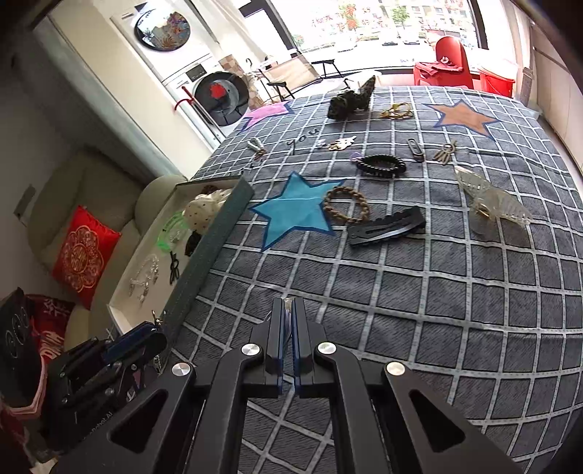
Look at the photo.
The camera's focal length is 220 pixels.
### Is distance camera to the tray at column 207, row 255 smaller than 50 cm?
Yes

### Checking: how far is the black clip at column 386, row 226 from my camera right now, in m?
0.203 m

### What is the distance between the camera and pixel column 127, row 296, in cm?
35.2 cm

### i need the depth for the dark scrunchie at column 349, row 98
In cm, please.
32.2 cm

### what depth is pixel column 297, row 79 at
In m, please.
1.345 m

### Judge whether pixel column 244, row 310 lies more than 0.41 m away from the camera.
No

